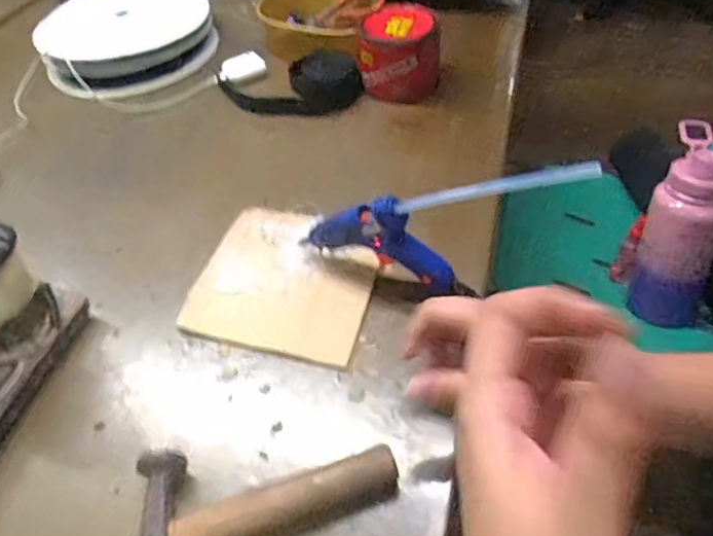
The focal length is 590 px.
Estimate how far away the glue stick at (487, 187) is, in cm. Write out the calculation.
Opposite edges: (396, 205), (602, 166)
True size: about 15.1 cm
Size in pixels = sqrt((602 - 396)^2 + (205 - 166)^2) = 210 px
Depth = focal length * true size / size in pixels = 590 * 15.1 / 210 = 42.4 cm
